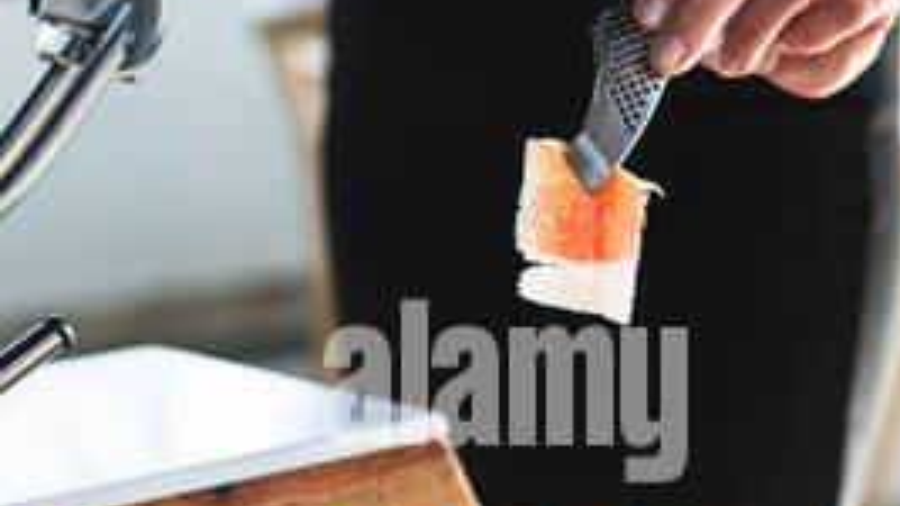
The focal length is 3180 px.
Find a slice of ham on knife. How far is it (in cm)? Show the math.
Pixel: (581, 237)
Edge pixels: (547, 139), (608, 318)
Size in pixels = sqrt((608 - 547)^2 + (318 - 139)^2) = 189 px
Physical size ≈ 6.0 cm
Depth = focal length * physical size / size in pixels = 3180 * 6.0 / 189 = 101.0 cm
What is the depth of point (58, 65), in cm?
100.7
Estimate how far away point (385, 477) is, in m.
1.129
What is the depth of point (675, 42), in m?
0.979
